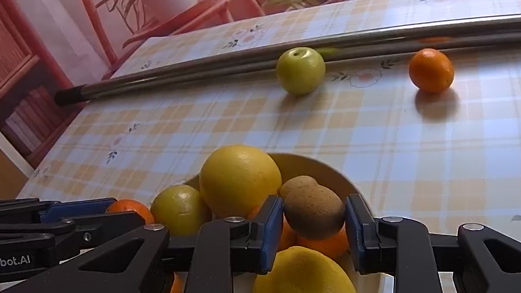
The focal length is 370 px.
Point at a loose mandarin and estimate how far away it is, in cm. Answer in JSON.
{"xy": [431, 71], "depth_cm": 28.6}
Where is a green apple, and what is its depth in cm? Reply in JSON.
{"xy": [300, 71], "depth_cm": 34.0}
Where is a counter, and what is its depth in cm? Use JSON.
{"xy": [503, 147], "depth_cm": 23.5}
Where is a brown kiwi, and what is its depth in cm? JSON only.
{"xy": [314, 211], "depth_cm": 13.1}
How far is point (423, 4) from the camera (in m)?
0.426
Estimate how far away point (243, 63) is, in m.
0.418
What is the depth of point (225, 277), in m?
0.069
